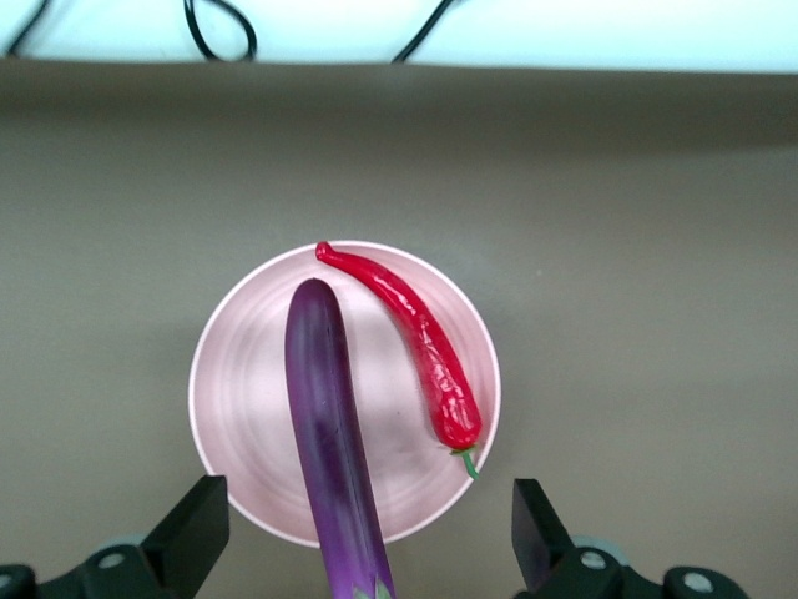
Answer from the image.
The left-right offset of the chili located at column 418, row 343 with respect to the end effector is 0.020 metres right.
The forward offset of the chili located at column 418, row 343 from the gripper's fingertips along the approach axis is 0.165 metres.
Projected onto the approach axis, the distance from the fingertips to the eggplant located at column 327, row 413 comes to 0.113 metres.
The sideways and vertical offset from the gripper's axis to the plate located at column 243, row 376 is 0.095 metres left and 0.002 metres up.
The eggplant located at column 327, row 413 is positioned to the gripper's left.
